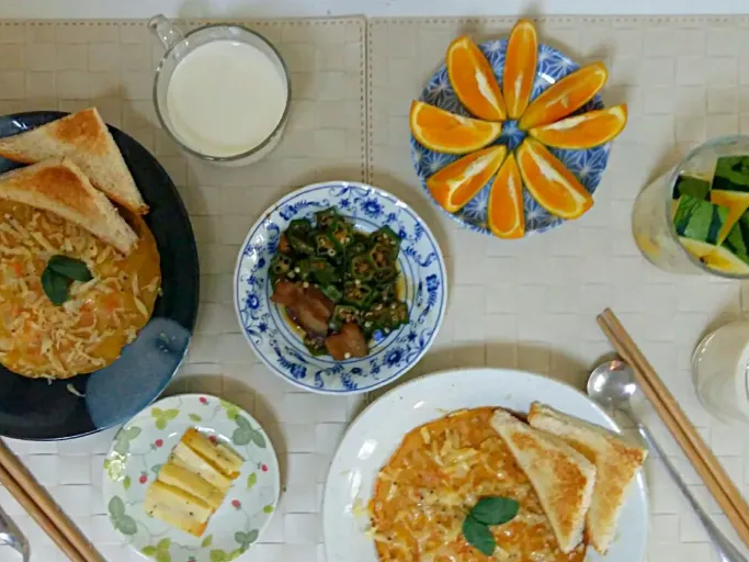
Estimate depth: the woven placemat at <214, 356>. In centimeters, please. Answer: 66 cm from the camera.
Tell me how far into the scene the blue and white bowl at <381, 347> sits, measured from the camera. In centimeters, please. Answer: 64 cm.
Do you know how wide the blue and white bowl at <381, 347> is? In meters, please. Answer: 0.14 m, roughly.
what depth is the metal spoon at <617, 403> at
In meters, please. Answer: It's about 0.65 m away.
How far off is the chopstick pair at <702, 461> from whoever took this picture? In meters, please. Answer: It's roughly 0.65 m from the lens.
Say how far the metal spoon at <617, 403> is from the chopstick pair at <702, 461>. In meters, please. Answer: They're about 0.07 m apart.
